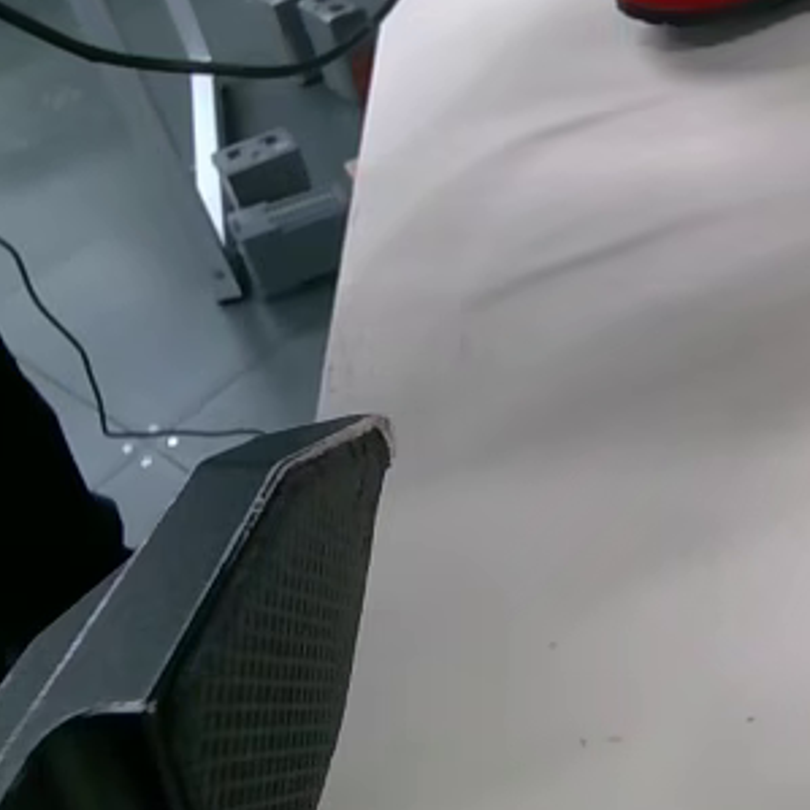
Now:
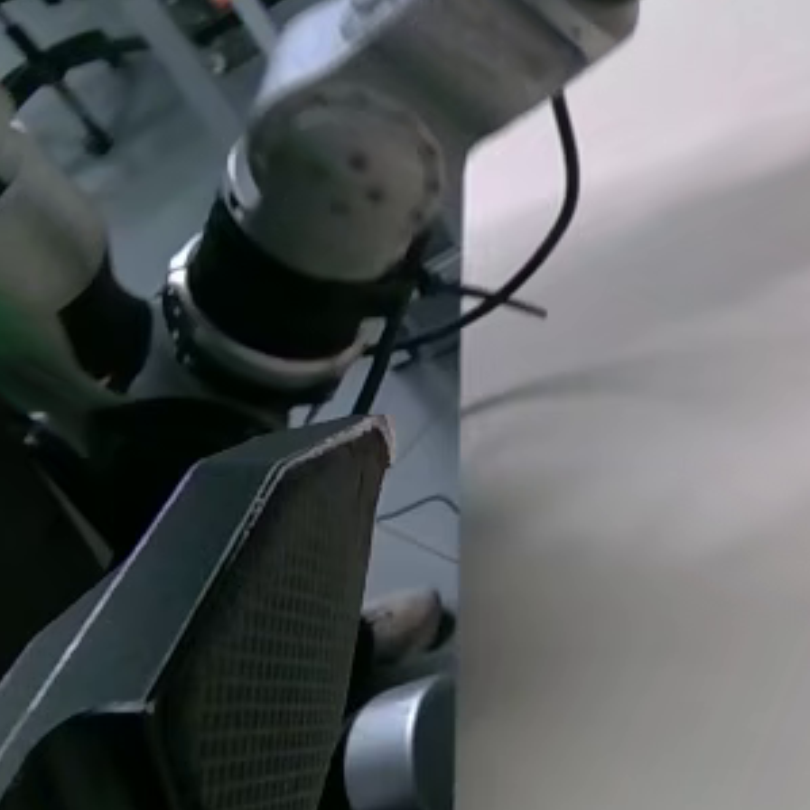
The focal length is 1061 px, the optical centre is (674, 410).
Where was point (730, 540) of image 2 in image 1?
[596, 529]
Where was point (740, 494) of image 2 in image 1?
[613, 486]
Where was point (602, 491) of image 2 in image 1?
[469, 459]
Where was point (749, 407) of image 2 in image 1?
[633, 402]
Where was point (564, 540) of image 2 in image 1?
[422, 501]
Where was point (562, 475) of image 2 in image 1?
[428, 435]
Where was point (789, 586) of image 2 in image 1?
[650, 585]
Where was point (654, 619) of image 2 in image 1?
[506, 596]
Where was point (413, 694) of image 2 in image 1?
hidden
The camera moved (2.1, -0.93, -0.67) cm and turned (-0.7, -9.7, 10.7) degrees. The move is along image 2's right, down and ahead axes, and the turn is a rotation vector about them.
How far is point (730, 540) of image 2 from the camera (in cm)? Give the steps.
Same point in image 1: (596, 529)
Lens distortion: small
Corrected for the turn = (596, 529) rotated by (0.7, 9.7, -10.7) degrees = (797, 512)
Disparity in x = 797 - 730 = 67 px
Pixels from centre = 797 - 674 = 123 px
Depth = (focal length × move right - pixels from centre × move ahead) / disparity = (1061 × 2.1 - 123 × (-0.67)) / 67 = (2228.1 - (-82.41)) / 67 = 2310.51 / 67 = 34.5 cm
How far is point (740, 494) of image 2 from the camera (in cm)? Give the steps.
Same point in image 1: (613, 486)
Lens distortion: small
Corrected for the turn = (613, 486) rotated by (0.7, 9.7, -10.7) degrees = (806, 467)
Disparity in x = 806 - 740 = 66 px
Pixels from centre = 806 - 674 = 132 px
Depth = (focal length × move right - pixels from centre × move ahead) / disparity = (1061 × 2.1 - 132 × (-0.67)) / 66 = (2228.1 - (-88.44)) / 66 = 2316.54 / 66 = 35.1 cm
